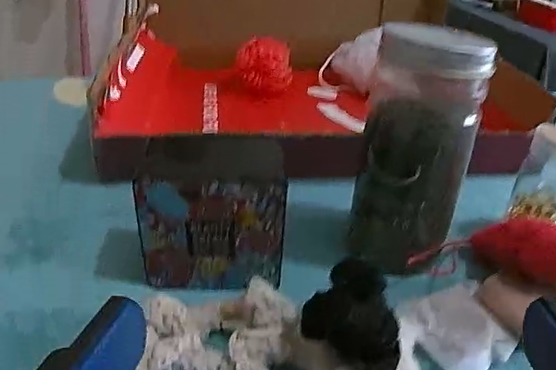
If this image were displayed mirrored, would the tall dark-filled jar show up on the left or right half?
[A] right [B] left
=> B
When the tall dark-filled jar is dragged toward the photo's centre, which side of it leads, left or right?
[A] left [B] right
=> A
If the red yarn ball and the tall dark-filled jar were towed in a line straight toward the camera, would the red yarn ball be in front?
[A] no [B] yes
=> A
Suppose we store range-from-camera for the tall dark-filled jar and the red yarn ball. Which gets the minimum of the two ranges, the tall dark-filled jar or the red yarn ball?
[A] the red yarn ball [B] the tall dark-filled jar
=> B
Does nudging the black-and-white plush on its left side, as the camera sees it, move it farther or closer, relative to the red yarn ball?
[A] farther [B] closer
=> A
